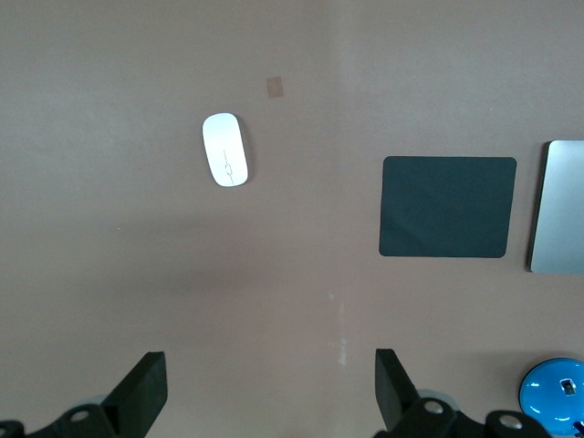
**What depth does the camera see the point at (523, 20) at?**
That's 505 mm.

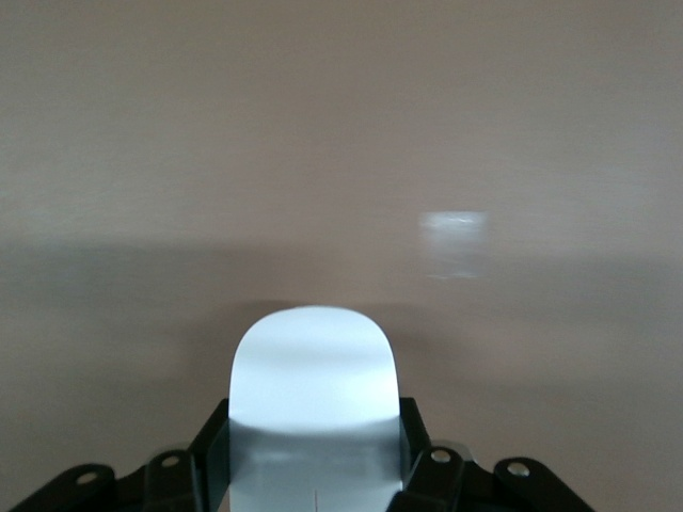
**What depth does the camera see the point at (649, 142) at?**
That's 190 mm.

